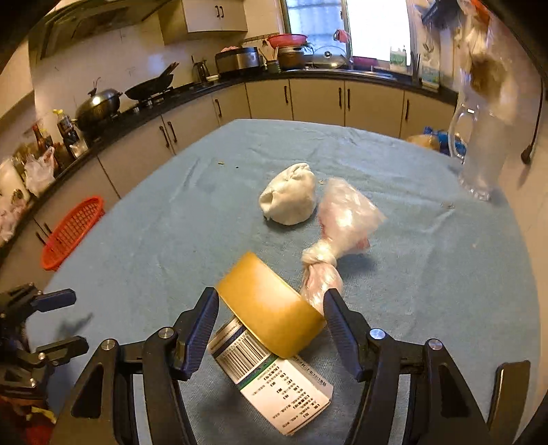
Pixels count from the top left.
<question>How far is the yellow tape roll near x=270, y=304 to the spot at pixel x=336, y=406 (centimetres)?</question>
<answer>9.2cm</answer>
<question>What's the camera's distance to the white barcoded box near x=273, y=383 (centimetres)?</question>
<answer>9.1cm</answer>
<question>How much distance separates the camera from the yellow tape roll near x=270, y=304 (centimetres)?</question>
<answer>10.8cm</answer>
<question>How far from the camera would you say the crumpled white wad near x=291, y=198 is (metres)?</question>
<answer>0.199m</answer>
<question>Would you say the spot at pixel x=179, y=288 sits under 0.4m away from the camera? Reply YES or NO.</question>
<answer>YES</answer>
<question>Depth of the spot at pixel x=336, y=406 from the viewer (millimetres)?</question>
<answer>97mm</answer>
